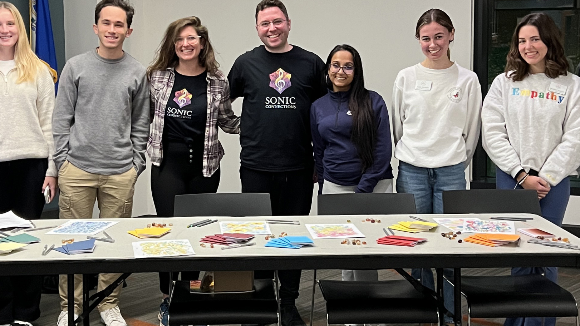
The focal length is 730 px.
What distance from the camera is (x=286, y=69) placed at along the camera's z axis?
3826 mm

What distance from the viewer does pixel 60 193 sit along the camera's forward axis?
3.80 metres

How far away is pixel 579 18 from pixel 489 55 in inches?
26.9

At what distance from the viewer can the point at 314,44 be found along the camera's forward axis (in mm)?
5759

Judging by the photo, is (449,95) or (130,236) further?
(449,95)

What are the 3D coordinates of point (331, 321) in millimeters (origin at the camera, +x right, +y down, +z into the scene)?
(159, 615, 2869)

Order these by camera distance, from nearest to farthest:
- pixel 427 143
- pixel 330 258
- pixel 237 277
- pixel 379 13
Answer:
pixel 330 258
pixel 237 277
pixel 427 143
pixel 379 13

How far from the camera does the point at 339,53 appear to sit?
3612 mm

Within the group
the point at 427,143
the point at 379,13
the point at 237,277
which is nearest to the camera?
the point at 237,277

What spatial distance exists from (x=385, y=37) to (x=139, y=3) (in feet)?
6.99

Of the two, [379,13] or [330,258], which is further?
[379,13]

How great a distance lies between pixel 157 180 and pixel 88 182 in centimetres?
37

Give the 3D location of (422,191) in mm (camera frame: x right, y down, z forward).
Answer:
(662, 139, 3680)

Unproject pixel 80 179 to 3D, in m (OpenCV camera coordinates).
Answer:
(-1.09, 0.09, 3.74)

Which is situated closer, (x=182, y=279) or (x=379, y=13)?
(x=182, y=279)

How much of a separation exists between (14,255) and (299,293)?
2326 millimetres

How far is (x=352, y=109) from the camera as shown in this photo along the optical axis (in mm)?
3633

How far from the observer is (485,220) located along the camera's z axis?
3.11m

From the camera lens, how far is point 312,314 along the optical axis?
343cm

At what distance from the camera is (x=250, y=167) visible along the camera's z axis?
3.86 metres

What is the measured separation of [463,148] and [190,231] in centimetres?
150

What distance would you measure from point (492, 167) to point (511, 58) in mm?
2253

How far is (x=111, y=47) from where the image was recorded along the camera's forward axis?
369 cm
